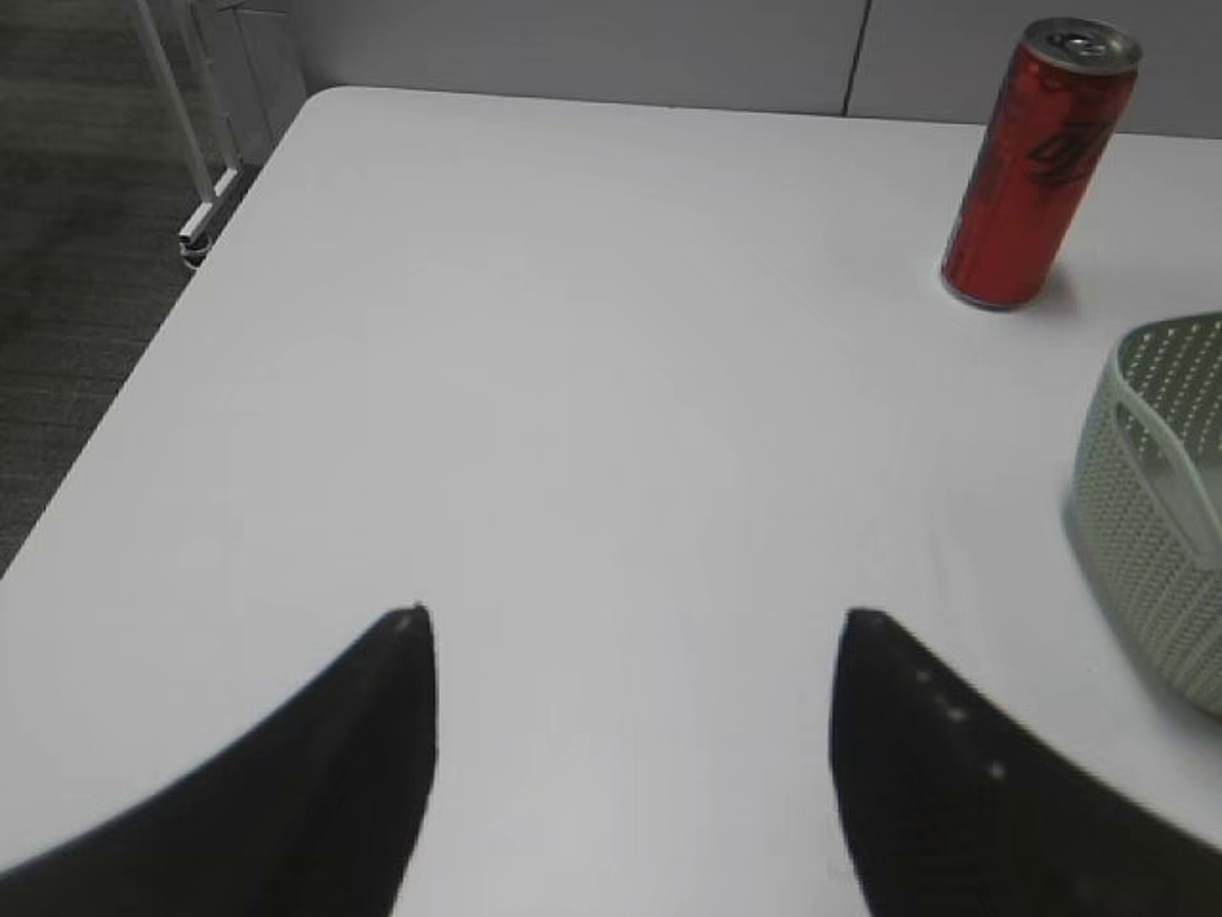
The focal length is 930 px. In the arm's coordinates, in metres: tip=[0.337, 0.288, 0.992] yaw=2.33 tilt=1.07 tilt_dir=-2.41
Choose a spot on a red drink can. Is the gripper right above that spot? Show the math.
Red drink can: pixel (1072, 75)
Going straight down, the gripper lands: below the picture
Offset right in the picture ≈ 0.207 m
Offset up in the picture ≈ 0.351 m
Picture right, in the arm's axes = (cos(yaw), sin(yaw)) = (cos(2.33), sin(2.33)) = (-0.688, 0.725)
Picture up, in the arm's axes = (-sin(yaw), cos(yaw)) = (-0.725, -0.688)
Move = offset right × picture right + offset up × picture up = 0.207 × (-0.688, 0.725) + 0.351 × (-0.725, -0.688) = (-0.397, -0.091) m
New position = tip + move = (0.337, 0.288) + (-0.397, -0.091) = (-0.060, 0.197) m
Distance to move = √((-0.397)² + (-0.091)²) = 0.407 m
Lined up (within 0.02 m)? 0.407 ≥ 0.02, so no
